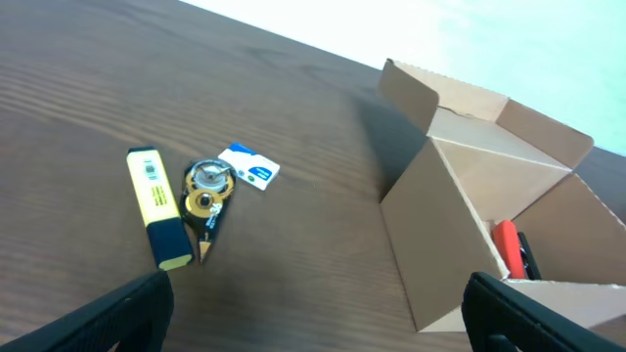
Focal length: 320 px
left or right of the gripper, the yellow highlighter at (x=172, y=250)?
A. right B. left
B. left
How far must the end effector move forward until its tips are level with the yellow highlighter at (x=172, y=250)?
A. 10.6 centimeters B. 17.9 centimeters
A. 10.6 centimeters
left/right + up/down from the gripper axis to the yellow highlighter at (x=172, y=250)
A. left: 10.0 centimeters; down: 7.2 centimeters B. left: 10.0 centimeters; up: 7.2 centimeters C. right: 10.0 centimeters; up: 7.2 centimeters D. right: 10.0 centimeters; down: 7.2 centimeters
A. left: 10.0 centimeters; down: 7.2 centimeters
